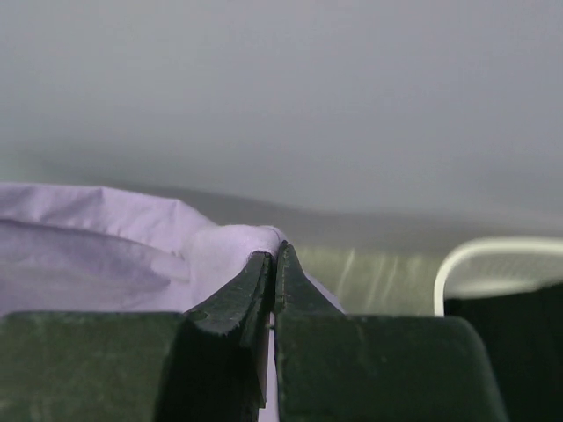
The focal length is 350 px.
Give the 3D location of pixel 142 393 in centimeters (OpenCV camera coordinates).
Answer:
(-1.3, 1.6, 3.0)

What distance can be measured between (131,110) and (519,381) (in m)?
0.49

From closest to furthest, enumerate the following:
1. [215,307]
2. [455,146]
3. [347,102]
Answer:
[215,307] < [347,102] < [455,146]

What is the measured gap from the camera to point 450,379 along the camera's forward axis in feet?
0.10

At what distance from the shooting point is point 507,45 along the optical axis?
208 mm

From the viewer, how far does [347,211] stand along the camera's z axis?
41.6 cm

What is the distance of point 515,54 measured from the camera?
21.2 cm

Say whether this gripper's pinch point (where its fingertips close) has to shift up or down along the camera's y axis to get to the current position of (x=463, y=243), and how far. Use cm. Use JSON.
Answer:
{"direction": "down", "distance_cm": 2.6}

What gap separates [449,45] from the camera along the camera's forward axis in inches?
8.38

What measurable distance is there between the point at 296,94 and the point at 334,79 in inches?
1.31

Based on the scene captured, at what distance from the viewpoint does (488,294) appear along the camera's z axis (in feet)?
1.47

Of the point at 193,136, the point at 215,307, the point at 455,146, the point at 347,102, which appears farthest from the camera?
the point at 193,136

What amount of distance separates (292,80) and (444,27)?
0.10m

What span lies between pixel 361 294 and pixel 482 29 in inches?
14.17

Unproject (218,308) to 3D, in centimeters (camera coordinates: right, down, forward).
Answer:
(-1.6, 2.3, 8.1)

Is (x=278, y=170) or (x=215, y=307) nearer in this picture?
(x=215, y=307)

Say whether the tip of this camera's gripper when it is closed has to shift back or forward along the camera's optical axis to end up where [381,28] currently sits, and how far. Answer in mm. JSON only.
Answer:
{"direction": "forward", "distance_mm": 60}

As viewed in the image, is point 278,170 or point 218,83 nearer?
point 218,83

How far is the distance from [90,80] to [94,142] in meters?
0.10

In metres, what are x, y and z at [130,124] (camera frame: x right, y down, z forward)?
(-0.150, -0.081, 0.326)

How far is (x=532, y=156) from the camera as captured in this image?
11.39 inches

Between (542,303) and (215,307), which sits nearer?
(215,307)

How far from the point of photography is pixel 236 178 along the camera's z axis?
15.21 inches

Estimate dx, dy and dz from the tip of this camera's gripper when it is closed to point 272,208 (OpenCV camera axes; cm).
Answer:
(-1.5, -2.0, 28.7)

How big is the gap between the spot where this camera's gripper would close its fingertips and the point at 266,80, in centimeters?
15.8

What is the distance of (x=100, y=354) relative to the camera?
0.104 ft

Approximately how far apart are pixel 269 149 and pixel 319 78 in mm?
97
